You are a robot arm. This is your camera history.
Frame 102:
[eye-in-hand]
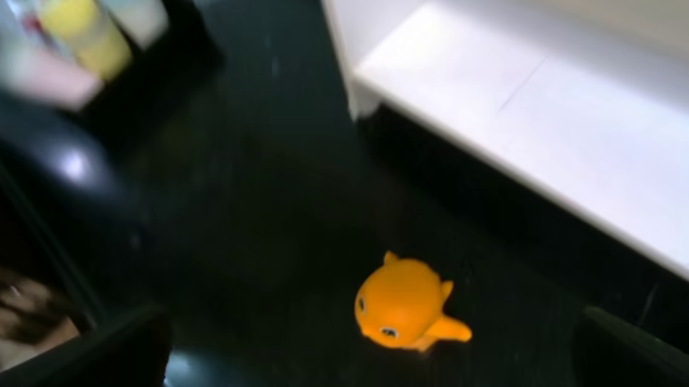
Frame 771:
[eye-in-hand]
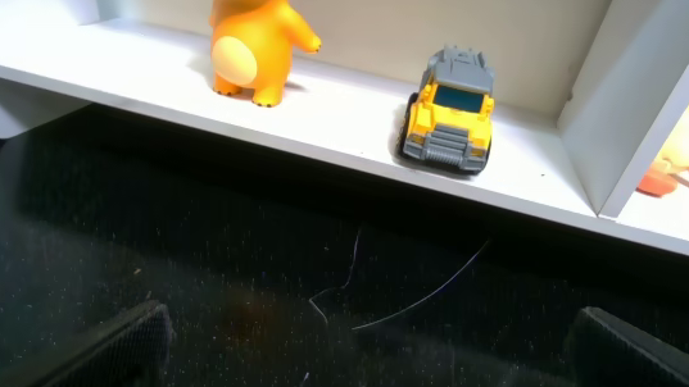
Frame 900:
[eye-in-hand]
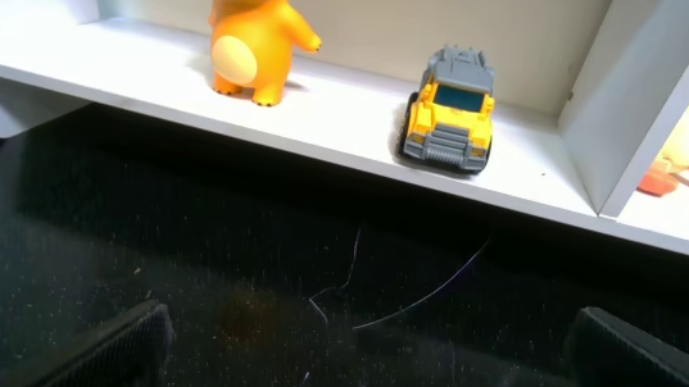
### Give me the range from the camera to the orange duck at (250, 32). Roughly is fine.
Roughly 31 centimetres from the viewpoint.

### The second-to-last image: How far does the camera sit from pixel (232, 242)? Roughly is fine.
Somewhere near 34 centimetres.

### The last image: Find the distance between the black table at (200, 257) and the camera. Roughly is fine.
Around 32 centimetres.

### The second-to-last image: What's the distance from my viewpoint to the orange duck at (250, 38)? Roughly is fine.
That's 31 centimetres.

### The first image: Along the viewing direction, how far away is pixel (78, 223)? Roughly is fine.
I'd say 53 centimetres.

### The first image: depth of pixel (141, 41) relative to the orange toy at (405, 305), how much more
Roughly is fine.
Roughly 35 centimetres farther from the camera.

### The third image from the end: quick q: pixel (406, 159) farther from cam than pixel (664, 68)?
yes

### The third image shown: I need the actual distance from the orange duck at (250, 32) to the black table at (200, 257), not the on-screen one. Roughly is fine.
It's about 17 centimetres.

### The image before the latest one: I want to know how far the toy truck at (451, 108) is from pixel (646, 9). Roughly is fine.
16 centimetres

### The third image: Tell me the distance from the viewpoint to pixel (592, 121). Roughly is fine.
34 centimetres or so.

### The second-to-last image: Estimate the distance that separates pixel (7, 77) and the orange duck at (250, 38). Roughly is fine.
About 22 centimetres apart.

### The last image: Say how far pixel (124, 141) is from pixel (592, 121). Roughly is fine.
Somewhere around 45 centimetres.

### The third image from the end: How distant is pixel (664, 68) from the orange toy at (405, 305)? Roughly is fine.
Straight line: 34 centimetres.

